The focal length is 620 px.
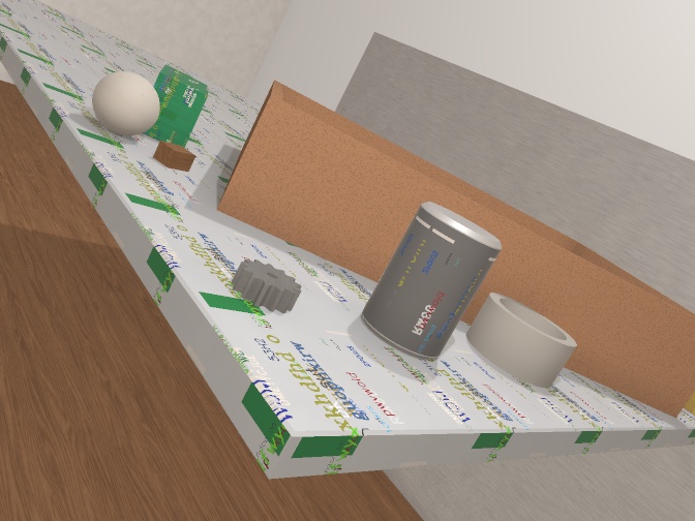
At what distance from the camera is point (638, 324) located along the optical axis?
687 millimetres

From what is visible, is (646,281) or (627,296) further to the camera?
(646,281)

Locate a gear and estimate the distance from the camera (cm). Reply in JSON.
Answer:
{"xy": [266, 285], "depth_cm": 42.3}

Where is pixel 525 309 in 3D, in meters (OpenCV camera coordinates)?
(0.189, 0.052, 0.640)

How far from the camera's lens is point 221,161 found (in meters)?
0.820

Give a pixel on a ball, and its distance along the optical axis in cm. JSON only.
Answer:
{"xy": [125, 103], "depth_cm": 64.7}

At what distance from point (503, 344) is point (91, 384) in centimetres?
113.1

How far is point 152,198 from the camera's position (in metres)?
0.534

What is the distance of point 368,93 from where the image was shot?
1996 mm

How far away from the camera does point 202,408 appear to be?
60.27 inches

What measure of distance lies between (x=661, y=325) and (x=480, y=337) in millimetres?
258

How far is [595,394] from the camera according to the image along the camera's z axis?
0.650 metres

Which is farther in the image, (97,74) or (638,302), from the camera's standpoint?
(97,74)

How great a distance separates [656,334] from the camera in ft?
2.278

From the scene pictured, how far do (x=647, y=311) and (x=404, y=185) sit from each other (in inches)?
12.82

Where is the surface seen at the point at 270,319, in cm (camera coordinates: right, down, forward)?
(-5.1, 4.0, 41.6)

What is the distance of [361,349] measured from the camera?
0.445 m

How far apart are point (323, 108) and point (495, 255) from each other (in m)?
0.556

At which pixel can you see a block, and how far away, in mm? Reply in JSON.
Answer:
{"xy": [174, 156], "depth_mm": 653}

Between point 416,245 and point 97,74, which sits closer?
point 416,245
